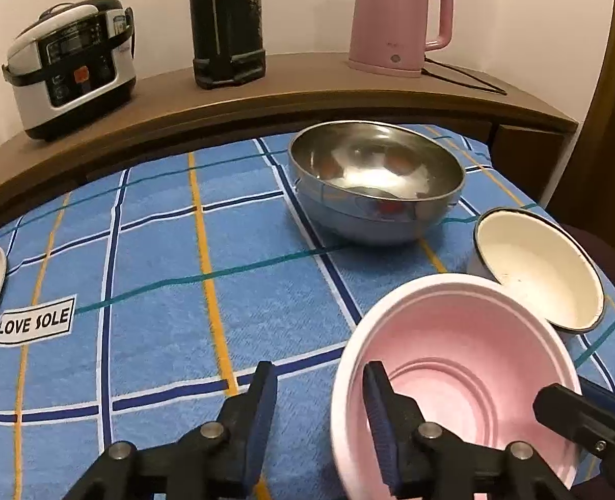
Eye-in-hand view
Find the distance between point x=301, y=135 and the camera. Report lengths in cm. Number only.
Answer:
23.1
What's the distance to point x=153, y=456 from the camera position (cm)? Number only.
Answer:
6.1
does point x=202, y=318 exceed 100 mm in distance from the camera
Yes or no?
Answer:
yes
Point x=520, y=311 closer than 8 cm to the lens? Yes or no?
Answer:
no
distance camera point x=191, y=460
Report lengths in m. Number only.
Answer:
0.060
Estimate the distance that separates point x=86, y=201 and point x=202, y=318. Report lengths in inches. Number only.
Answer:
8.8
